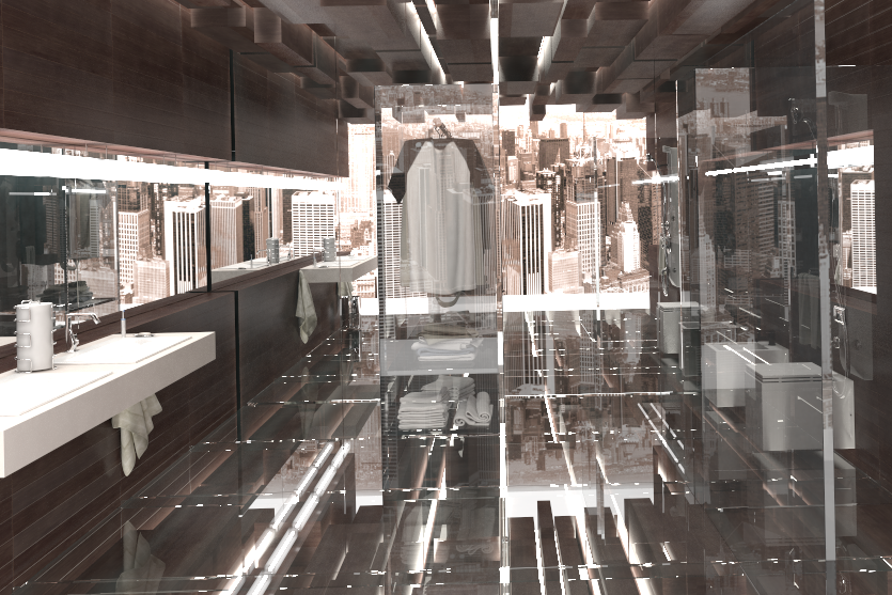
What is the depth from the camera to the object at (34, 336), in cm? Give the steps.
Opposite edges: (34, 301), (35, 370)
Actual size parallel to the image plane ~ 26.5 cm
Apparent size = sqrt((35 - 34)**2 + (370 - 301)**2) = 69 px
Focal length ~ 950 px
Distance = focal length * actual size / apparent size = 950 * 26.5 / 69 = 364.9 cm
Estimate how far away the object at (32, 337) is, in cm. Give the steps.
Opposite edges: (34, 301), (35, 371)
Actual size parallel to the image plane ~ 26.7 cm
Apparent size = sqrt((35 - 34)**2 + (371 - 301)**2) = 70 px
Distance = focal length * actual size / apparent size = 950 * 26.7 / 70 = 362.4 cm
